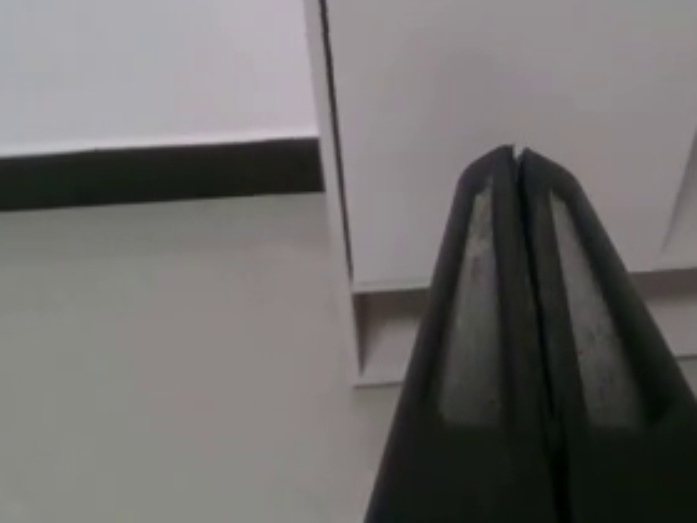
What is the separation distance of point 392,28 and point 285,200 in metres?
0.439

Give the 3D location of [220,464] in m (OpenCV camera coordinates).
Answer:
(-0.098, 0.159, 0.677)

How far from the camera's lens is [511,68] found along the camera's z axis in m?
0.459

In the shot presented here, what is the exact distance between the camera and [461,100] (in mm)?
473

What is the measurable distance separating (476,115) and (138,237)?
457 mm

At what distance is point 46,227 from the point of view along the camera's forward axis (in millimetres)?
858

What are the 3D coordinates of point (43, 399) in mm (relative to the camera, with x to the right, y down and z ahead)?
(-251, 114, 730)

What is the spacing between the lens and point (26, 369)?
2.473 ft

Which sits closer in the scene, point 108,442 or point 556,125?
point 556,125

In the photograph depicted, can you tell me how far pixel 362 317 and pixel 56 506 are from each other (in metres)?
0.270

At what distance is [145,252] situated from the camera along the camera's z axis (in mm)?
825

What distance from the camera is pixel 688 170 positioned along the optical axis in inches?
26.34

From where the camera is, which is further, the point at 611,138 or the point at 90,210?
the point at 90,210

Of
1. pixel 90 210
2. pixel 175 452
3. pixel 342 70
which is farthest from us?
pixel 90 210

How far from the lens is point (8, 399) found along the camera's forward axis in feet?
2.408

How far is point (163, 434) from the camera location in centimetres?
69.8

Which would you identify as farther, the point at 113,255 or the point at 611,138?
the point at 113,255

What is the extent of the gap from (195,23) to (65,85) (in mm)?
138

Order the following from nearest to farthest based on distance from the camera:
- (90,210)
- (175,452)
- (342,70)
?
1. (342,70)
2. (175,452)
3. (90,210)

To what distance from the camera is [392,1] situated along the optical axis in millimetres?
420

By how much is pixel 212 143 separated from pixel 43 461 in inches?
12.63

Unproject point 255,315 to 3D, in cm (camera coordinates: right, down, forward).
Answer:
(-8.3, 4.8, 77.1)

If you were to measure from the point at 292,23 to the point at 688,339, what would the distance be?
1.470ft
